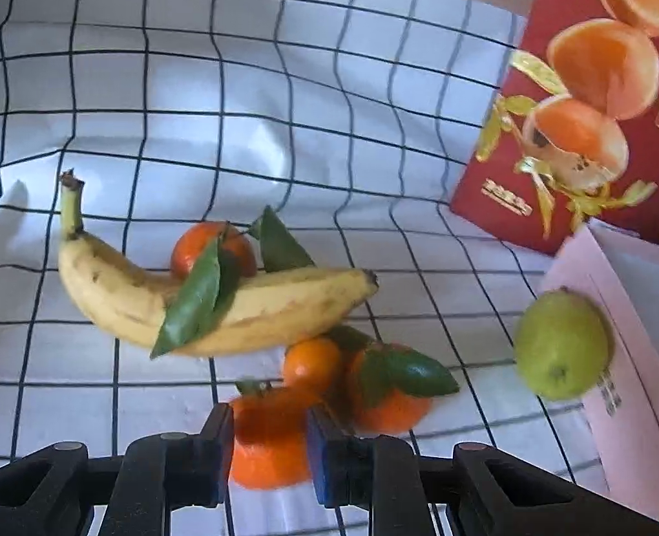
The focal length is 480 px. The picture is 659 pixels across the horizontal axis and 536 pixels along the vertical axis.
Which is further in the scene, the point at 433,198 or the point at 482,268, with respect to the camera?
the point at 433,198

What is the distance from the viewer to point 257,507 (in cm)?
18.5

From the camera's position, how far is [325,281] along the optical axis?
0.210m

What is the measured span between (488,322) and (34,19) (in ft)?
1.200

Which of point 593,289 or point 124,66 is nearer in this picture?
point 124,66

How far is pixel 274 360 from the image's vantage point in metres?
0.242

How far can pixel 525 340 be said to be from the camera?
10.27 inches

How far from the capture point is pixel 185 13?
11.44 inches

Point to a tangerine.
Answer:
(265, 466)

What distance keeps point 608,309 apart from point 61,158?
34.3cm

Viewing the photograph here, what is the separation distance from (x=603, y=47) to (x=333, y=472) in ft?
1.057

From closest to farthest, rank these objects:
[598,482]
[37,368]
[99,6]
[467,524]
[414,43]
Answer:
1. [467,524]
2. [37,368]
3. [598,482]
4. [99,6]
5. [414,43]

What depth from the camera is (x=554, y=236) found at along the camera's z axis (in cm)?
36.4

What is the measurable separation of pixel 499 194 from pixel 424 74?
111mm

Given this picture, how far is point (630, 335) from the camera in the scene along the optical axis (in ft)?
0.808

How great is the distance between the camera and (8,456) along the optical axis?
165 millimetres

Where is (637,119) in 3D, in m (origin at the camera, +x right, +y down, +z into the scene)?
(0.230, -0.111, 0.293)

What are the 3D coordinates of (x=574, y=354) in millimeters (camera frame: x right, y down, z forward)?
(136, 45, 239)
